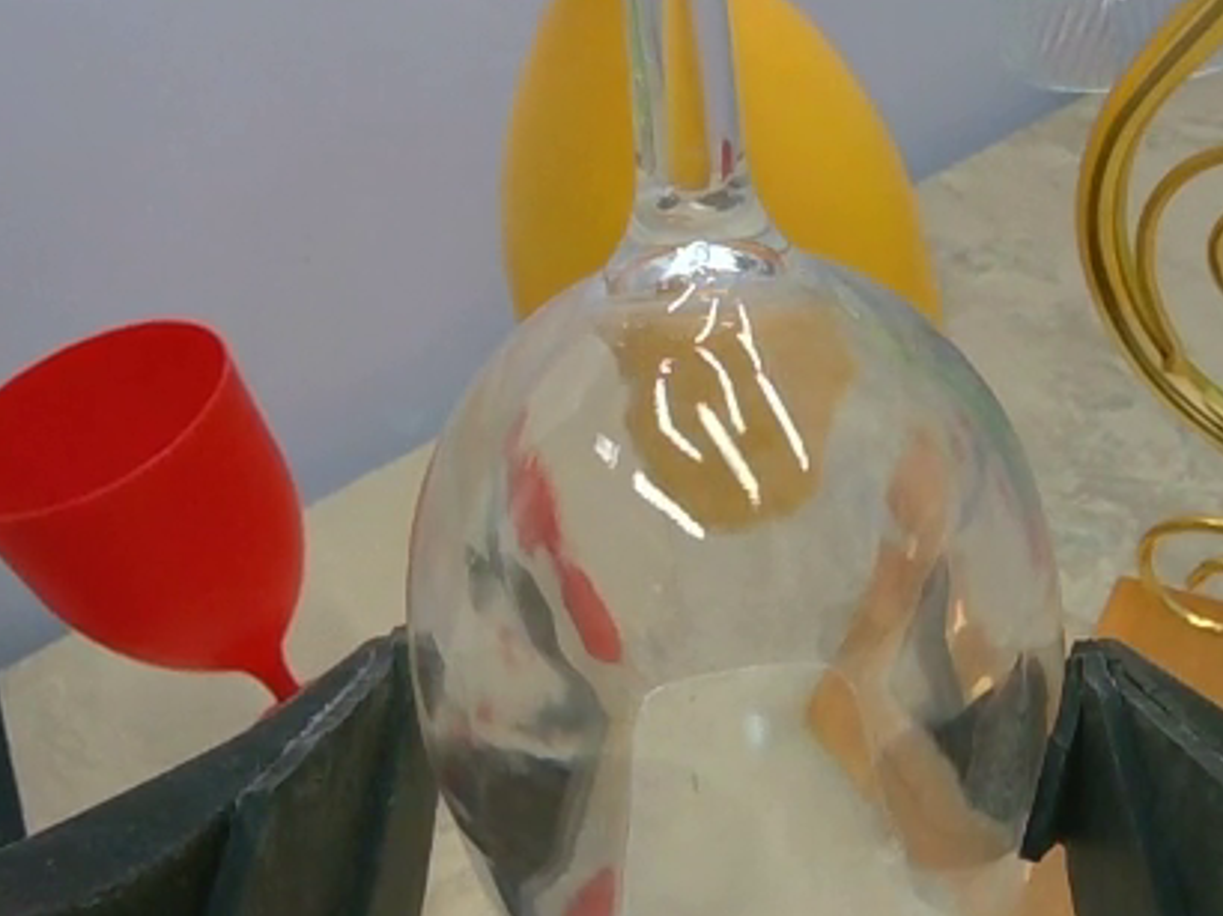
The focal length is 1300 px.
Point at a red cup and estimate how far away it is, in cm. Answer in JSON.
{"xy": [150, 517], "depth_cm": 34.2}
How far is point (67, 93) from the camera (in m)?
0.485
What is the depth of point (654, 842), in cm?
11.9
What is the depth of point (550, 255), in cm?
22.5
